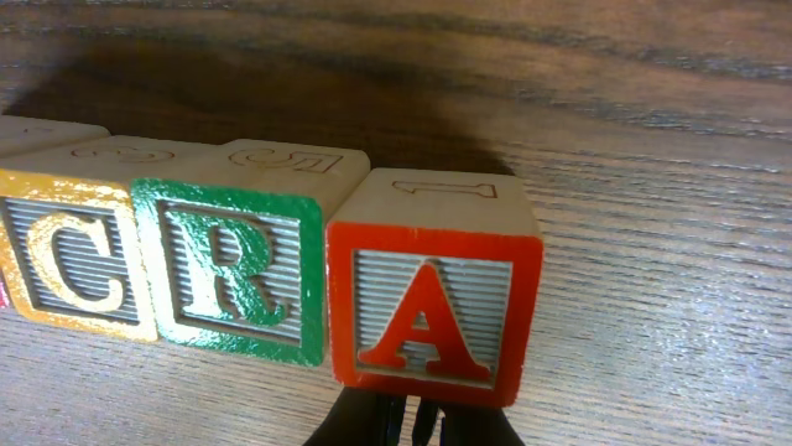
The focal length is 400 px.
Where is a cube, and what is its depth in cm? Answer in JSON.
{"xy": [433, 311], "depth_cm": 5.8}
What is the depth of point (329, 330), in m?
0.06
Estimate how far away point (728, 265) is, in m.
0.08
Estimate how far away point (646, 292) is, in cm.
8.4
